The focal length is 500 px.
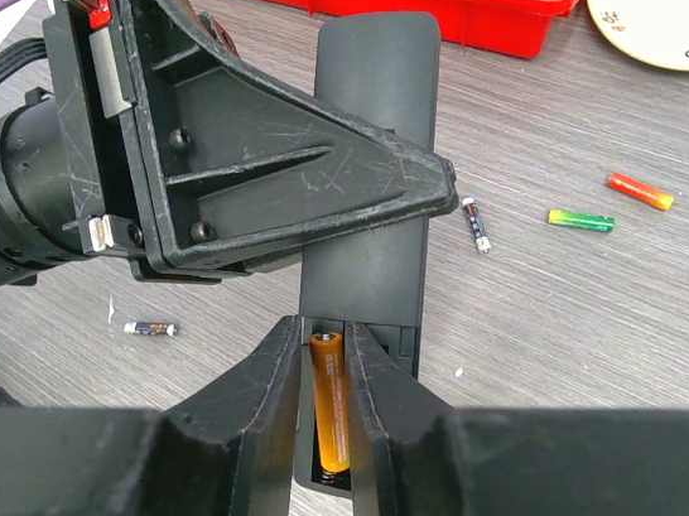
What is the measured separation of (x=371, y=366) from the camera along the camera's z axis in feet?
0.340

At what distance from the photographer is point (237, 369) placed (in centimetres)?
10.1

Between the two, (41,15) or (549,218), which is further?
(41,15)

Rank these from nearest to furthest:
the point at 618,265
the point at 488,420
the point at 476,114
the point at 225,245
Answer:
the point at 488,420 → the point at 225,245 → the point at 618,265 → the point at 476,114

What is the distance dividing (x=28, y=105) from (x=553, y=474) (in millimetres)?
196

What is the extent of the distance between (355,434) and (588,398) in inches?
10.70

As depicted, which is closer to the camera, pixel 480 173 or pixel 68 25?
pixel 68 25

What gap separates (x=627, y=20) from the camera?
0.399m

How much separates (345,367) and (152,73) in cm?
10.3

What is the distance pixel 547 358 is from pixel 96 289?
1.158ft

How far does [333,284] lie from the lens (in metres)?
0.149

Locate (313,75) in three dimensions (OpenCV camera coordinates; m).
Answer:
(-0.028, -0.163, 0.443)

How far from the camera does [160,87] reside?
5.81 inches

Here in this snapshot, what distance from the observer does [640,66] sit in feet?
1.282

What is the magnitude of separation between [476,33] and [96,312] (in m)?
0.382

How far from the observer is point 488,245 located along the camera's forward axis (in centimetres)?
35.3

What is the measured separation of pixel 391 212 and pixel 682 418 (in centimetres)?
10.7

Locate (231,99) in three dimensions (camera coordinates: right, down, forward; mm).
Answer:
(-34, -48, 150)

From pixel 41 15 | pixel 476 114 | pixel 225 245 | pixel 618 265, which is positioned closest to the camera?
pixel 225 245

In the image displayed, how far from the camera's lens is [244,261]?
0.172m

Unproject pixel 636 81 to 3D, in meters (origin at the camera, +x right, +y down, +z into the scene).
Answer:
(0.224, -0.135, 0.387)

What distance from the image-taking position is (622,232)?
1.145 feet
